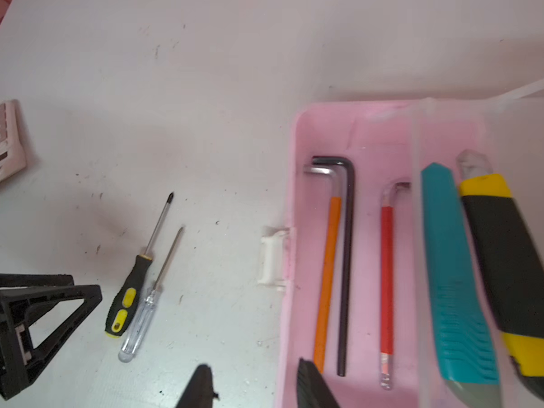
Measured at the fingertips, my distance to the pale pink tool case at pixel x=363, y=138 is 27.5 centimeters.
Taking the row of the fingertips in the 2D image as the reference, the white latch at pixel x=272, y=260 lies above it.
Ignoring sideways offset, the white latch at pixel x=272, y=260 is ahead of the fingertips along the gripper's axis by 18.6 centimeters.
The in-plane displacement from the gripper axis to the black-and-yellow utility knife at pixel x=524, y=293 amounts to 17.7 centimeters right and 4.6 centimeters down.
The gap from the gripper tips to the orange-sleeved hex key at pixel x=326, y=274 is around 21.7 centimeters.
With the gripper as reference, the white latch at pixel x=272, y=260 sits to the right.
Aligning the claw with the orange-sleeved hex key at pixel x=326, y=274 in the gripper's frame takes 7.7 centimeters right and 10.2 centimeters down.
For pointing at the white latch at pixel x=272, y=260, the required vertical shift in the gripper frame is down.
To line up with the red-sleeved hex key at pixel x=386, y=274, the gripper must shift right.
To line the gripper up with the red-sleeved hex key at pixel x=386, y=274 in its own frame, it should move 13.2 centimeters right and 9.6 centimeters down.
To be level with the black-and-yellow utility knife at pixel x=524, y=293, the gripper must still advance 8.6 centimeters.
